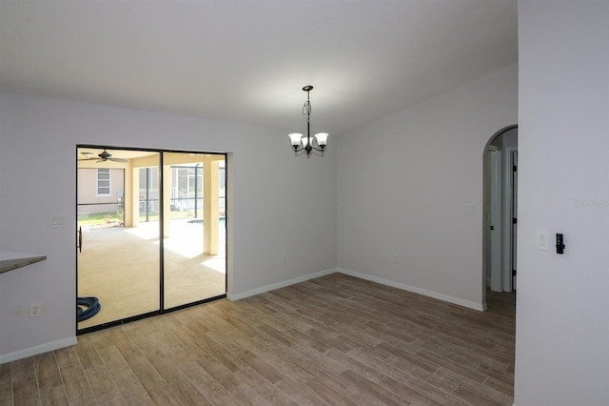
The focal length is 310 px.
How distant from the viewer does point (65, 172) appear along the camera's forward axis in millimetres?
3275

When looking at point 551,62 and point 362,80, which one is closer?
point 551,62

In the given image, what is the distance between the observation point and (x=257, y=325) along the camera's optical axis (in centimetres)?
379

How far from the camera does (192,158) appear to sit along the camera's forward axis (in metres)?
4.41

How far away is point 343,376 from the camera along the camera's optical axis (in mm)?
2752

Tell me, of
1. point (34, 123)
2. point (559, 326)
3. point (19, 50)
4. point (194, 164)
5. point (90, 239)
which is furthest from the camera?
point (194, 164)

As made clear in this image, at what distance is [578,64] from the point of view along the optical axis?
1.89m

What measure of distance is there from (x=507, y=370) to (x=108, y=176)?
468 cm

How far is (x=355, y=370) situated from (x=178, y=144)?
3312 millimetres

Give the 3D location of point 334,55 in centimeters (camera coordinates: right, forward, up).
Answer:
(29, 305, 143)

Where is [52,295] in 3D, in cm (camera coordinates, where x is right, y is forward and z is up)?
(-258, 322, -95)

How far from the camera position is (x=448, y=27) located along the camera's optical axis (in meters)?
2.79

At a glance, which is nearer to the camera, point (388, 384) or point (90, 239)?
point (388, 384)

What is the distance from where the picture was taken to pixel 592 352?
6.00ft

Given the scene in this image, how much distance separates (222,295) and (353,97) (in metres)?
3.42

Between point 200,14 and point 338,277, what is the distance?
15.3 ft

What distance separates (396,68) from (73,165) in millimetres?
3634

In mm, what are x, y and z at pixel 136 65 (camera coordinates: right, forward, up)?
(-1482, 2775, 1214)

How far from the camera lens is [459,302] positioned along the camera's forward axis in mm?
4422

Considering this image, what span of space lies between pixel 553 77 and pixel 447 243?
2.93 meters

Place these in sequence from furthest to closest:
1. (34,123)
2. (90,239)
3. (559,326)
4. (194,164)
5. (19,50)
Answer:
(194,164), (90,239), (34,123), (19,50), (559,326)

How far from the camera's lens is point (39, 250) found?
10.3 feet

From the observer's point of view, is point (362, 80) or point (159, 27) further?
point (362, 80)
